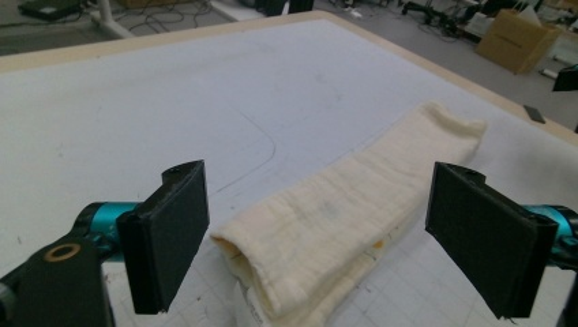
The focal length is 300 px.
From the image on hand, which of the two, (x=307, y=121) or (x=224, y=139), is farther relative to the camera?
(x=307, y=121)

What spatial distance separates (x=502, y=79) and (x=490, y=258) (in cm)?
282.2

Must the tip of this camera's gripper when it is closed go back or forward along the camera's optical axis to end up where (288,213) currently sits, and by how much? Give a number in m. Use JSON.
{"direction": "forward", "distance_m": 0.086}

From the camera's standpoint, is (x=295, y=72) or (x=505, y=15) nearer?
(x=295, y=72)

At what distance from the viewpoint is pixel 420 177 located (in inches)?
9.20

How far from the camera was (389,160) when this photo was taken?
0.831ft

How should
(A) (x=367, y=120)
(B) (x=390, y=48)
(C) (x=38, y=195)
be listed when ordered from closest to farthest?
(C) (x=38, y=195) → (A) (x=367, y=120) → (B) (x=390, y=48)

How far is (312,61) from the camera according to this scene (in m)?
0.412

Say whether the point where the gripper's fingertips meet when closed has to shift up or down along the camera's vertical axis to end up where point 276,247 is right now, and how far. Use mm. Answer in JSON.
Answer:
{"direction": "down", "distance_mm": 43}

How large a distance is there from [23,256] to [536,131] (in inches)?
21.08

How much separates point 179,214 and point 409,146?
0.797 feet

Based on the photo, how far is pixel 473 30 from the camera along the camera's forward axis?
8.868 ft

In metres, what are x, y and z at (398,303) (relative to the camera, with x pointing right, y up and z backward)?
(0.069, -0.088, -0.186)

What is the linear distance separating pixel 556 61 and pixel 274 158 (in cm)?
348.6

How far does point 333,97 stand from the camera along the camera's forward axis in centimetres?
35.2

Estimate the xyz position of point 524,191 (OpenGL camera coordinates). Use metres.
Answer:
(0.233, -0.028, -0.291)

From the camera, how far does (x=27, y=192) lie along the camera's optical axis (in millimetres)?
193

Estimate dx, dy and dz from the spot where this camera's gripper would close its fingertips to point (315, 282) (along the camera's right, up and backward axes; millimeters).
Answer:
(6, -61, -56)

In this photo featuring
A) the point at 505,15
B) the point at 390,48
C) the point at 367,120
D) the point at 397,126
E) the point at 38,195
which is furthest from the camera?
the point at 505,15

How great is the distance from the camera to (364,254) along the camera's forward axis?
19.8 cm

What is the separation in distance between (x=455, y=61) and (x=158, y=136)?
2.681 meters

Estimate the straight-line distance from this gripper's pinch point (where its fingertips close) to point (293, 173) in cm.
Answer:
13.7

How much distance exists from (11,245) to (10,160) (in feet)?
0.246

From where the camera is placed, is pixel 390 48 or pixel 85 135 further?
pixel 390 48

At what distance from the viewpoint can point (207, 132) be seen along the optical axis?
26.7 centimetres

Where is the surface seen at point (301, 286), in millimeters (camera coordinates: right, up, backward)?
(7, -70, -167)

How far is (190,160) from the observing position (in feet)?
0.786
